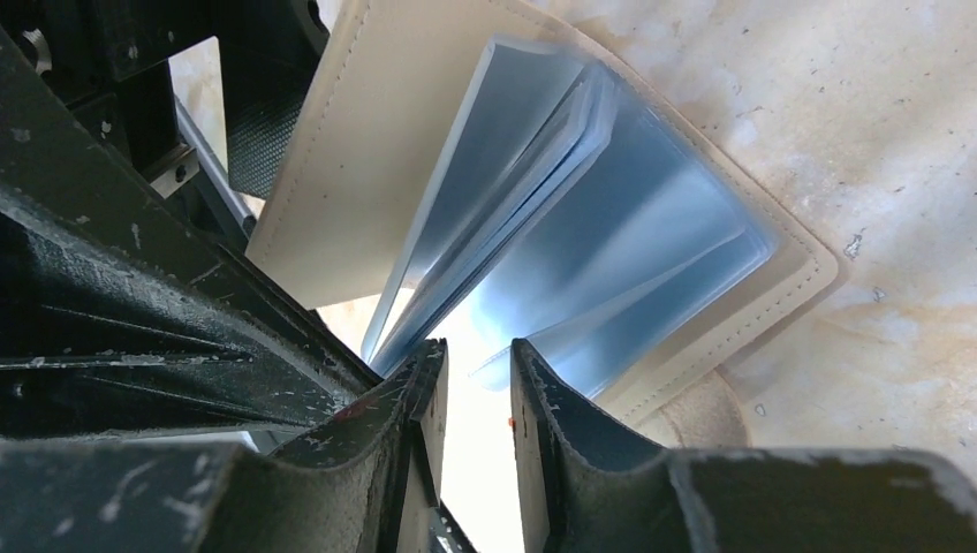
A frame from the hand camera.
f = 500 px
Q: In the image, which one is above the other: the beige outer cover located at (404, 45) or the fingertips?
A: The beige outer cover located at (404, 45).
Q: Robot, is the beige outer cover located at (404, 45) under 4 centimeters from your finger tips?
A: No.
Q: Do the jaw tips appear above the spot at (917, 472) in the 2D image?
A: Yes.
